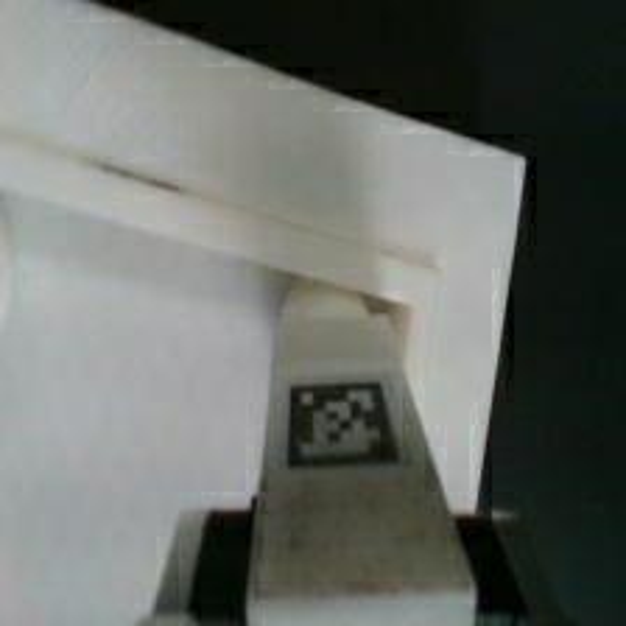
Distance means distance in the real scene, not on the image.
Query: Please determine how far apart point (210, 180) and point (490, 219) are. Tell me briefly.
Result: Around 7.6 centimeters, point to point.
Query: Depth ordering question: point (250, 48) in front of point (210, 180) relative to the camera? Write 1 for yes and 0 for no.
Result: 0
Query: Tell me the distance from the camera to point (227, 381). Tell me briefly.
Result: 14.9 centimeters or so.
